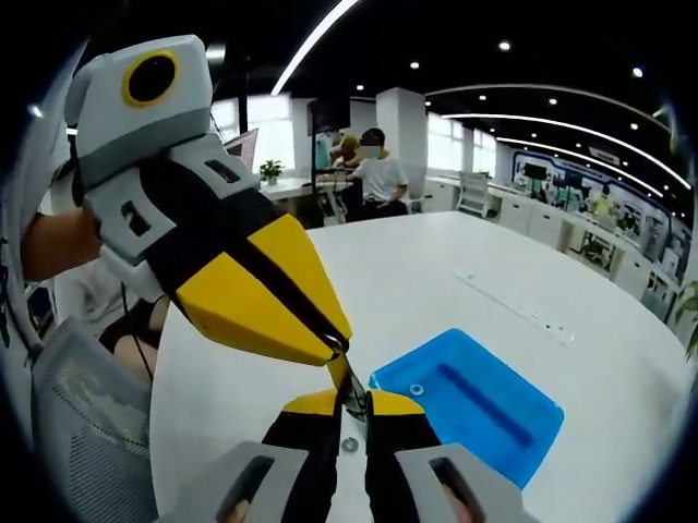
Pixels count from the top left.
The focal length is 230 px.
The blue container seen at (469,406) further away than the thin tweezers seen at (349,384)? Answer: yes
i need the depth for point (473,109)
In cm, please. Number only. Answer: 319.6
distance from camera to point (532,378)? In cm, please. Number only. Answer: 21.1
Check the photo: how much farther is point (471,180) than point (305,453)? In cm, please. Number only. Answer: 229.7
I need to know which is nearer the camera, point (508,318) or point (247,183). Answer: point (247,183)
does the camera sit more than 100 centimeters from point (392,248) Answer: no
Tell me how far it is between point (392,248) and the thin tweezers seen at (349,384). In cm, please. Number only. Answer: 52.3
